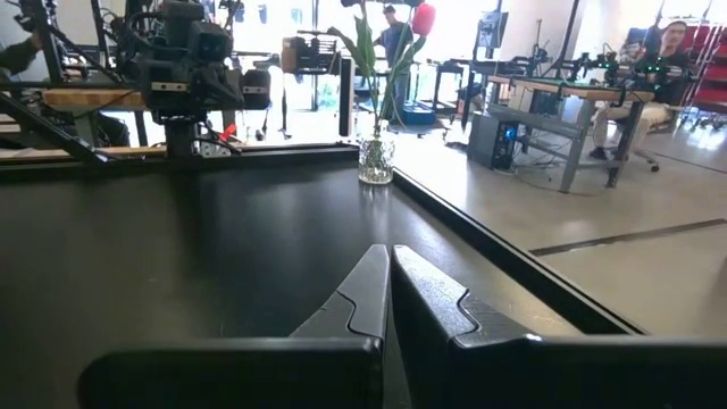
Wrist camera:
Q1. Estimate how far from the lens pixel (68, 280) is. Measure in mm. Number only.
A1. 363

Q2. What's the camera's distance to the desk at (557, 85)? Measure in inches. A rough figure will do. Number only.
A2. 121

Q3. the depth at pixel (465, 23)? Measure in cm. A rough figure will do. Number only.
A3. 428

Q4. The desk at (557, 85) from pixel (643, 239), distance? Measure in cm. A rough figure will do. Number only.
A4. 140

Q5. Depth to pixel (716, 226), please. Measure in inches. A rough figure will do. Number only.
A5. 103

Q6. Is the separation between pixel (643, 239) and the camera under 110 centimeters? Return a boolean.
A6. false

